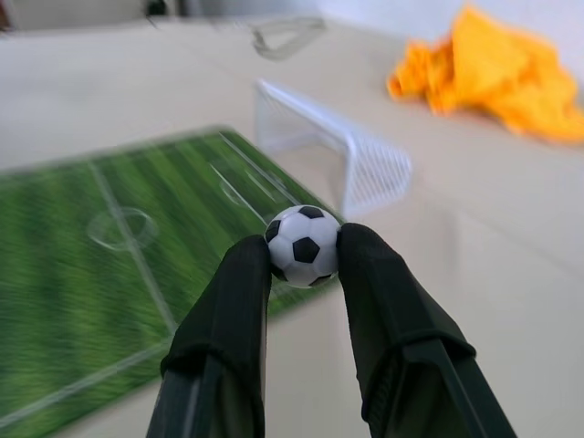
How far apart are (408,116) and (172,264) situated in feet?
1.027

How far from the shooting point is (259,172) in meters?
0.288

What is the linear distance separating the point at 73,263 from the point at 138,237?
0.037 m

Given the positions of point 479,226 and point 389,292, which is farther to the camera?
point 479,226

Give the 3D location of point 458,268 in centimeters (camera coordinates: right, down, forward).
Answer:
(10.3, 3.0, 21.6)

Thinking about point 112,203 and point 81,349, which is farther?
point 112,203

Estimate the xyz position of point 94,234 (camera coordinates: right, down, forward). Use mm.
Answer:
(-119, 9, 220)

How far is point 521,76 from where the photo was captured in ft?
1.328

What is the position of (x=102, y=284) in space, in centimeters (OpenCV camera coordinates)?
(-9.8, 3.5, 19.0)

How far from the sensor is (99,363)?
0.511 feet

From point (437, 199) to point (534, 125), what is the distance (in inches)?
8.03

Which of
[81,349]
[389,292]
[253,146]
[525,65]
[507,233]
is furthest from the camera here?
[525,65]

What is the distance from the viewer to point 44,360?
0.510 ft

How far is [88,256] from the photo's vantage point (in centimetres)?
20.5

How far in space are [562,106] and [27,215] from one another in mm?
504

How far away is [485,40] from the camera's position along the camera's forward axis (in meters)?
0.415

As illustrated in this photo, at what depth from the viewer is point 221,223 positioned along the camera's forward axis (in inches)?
9.25

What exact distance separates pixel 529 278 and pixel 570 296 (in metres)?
0.021

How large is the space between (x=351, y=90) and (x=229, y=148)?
0.219 meters

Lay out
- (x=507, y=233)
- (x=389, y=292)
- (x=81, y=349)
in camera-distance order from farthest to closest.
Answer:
(x=507, y=233) → (x=81, y=349) → (x=389, y=292)

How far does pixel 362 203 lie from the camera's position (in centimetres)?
25.7

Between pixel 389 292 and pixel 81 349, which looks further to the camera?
pixel 81 349

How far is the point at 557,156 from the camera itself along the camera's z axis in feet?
1.118
